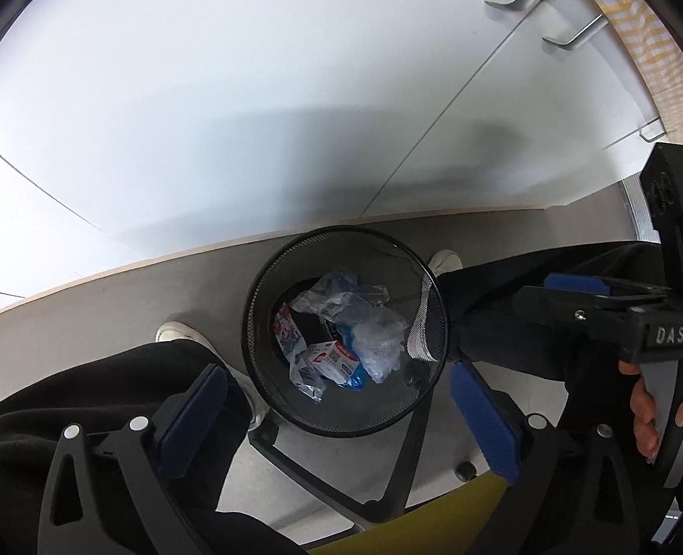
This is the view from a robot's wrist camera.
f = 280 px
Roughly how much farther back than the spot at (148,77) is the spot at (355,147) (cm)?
17.9 cm

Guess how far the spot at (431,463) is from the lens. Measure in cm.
62.9 cm

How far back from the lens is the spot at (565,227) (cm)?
85.8 cm

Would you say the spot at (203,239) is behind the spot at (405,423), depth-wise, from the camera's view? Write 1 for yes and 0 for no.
0

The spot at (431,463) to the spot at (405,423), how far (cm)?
16.4 cm

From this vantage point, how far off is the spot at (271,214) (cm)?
44.6 cm

